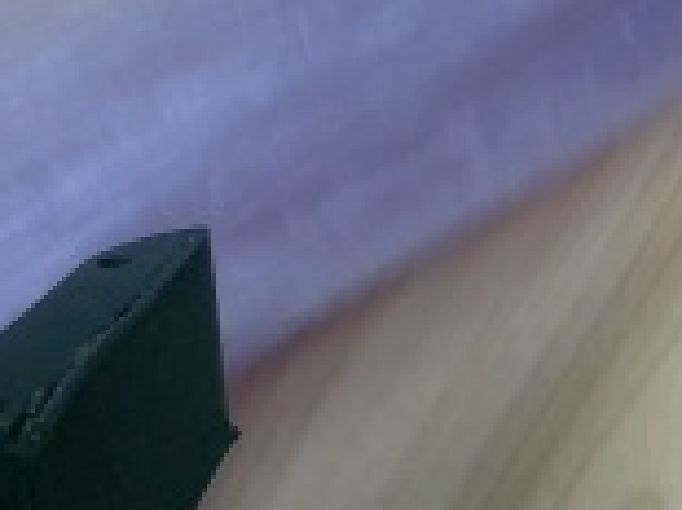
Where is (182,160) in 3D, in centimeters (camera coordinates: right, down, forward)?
(-2.6, -1.6, 17.3)

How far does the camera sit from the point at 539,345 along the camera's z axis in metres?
0.140

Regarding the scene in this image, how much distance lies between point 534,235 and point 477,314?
0.017 m

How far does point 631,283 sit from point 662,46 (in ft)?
0.164

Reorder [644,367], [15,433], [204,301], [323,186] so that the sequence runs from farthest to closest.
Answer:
1. [323,186]
2. [644,367]
3. [204,301]
4. [15,433]

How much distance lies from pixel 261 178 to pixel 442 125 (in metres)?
0.032

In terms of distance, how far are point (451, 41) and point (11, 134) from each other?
3.20 inches

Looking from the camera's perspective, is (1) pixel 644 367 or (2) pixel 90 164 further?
(2) pixel 90 164

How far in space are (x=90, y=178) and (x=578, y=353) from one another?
9.1 centimetres

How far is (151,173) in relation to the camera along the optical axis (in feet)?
0.568

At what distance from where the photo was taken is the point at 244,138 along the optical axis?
173 millimetres

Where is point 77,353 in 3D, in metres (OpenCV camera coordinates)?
(-0.020, 0.008, 0.079)

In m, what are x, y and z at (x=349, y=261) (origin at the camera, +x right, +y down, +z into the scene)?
(0.002, 0.001, 0.155)

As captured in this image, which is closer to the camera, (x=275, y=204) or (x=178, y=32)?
(x=275, y=204)

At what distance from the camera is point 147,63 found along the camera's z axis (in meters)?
0.188

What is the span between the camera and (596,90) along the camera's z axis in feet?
0.535

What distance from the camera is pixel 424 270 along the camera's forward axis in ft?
0.495

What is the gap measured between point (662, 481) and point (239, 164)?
0.291 ft

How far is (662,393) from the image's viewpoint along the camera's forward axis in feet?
0.432

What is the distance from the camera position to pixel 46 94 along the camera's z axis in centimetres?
18.9

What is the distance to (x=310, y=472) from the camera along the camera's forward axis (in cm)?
13.7

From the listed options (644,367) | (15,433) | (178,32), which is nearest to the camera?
(15,433)

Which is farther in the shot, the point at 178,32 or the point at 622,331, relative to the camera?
the point at 178,32
